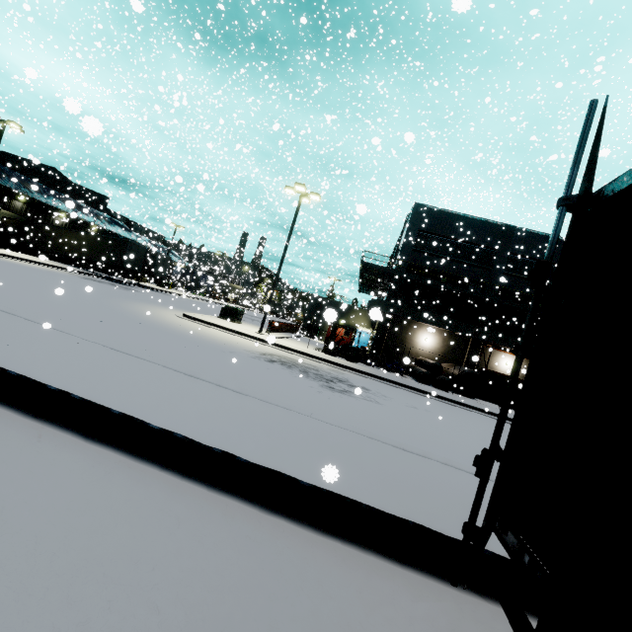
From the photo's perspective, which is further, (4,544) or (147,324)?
(147,324)

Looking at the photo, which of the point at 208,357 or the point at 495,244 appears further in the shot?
the point at 495,244

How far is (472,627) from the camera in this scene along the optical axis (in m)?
2.94

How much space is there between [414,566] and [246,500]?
2047 mm

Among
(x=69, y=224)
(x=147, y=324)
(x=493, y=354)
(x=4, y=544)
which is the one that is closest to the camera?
(x=4, y=544)

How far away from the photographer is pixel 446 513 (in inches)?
156

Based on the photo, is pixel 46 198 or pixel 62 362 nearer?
pixel 62 362

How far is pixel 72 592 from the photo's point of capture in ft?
7.27

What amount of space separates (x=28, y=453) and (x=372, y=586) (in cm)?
391

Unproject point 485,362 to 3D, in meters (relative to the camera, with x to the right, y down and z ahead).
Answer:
(14.04, 3.89, 26.20)

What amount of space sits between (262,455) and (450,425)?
30.5 ft

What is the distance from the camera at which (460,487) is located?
16.5 ft

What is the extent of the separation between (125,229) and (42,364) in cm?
5073

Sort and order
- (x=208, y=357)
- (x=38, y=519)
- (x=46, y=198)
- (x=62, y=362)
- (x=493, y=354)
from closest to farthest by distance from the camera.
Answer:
(x=38, y=519), (x=62, y=362), (x=208, y=357), (x=493, y=354), (x=46, y=198)

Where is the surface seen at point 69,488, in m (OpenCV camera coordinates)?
(-2.46, 1.72, 3.16)

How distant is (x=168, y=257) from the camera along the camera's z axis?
38.8 m

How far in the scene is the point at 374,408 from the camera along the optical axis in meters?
10.2

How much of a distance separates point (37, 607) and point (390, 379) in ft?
54.1

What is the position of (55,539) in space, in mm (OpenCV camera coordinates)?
(-2116, 1819, 2570)

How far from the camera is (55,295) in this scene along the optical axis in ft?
43.5

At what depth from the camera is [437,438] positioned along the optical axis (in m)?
8.70

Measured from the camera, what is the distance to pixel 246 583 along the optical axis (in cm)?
269

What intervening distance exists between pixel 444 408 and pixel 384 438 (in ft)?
32.7
